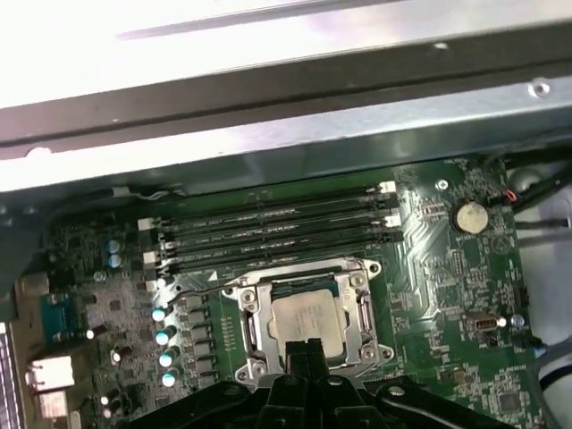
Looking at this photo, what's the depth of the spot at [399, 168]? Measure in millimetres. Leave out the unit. 229
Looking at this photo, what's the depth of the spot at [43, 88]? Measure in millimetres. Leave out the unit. 252
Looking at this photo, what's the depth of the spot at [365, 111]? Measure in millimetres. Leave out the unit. 79
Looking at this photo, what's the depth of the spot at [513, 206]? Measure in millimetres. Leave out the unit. 237
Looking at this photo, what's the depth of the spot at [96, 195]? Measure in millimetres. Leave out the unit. 176
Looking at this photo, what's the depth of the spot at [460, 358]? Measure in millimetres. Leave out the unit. 228
